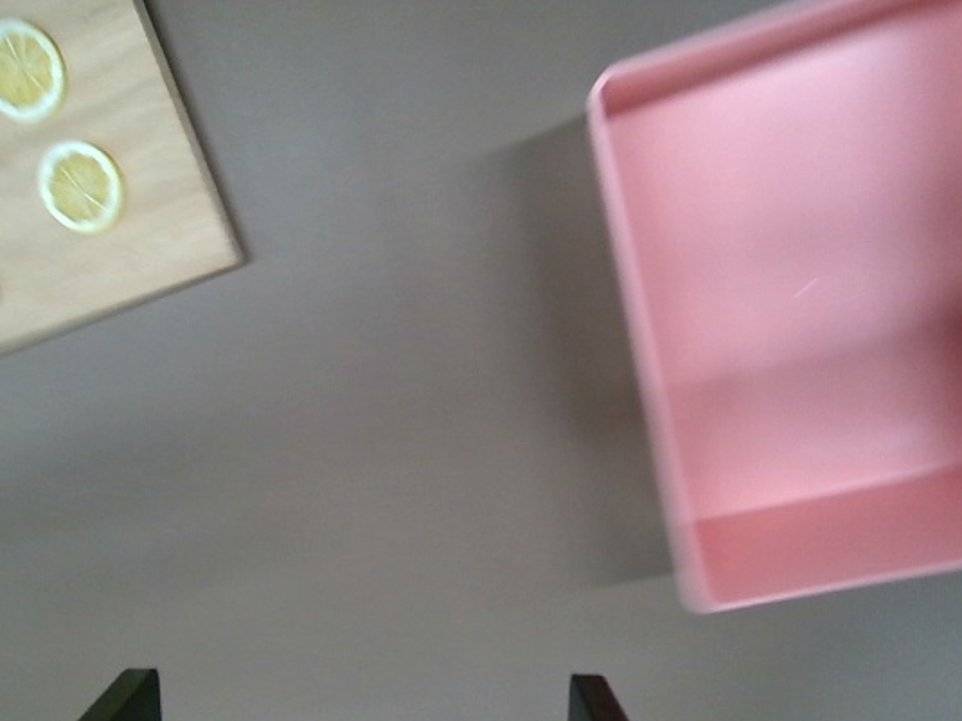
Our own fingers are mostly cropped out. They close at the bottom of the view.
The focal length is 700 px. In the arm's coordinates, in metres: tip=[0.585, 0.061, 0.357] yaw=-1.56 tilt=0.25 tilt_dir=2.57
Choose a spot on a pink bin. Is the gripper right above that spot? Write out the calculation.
Pink bin: at (793, 153)
Spot straight below the gripper: (465, 358)
Gap right in the picture: about 0.203 m
Gap up in the picture: about 0.135 m
Picture right, in the arm's axes = (cos(yaw), sin(yaw)) = (cos(-1.56), sin(-1.56)) = (0.011, -1.000)
Picture up, in the arm's axes = (-sin(yaw), cos(yaw)) = (1.000, 0.011)
Move = gap right * picture right + gap up * picture up = 0.203 * (0.011, -1.000) + 0.135 * (1.000, 0.011) = (0.137, -0.202) m
Goal = tip + move = (0.585, 0.061) + (0.137, -0.202) = (0.722, -0.141) m
Distance to move = sqrt(0.137^2 + (-0.202)^2) = 0.244 m
Lined up (within 0.02 m)? 0.244 >= 0.02, so no
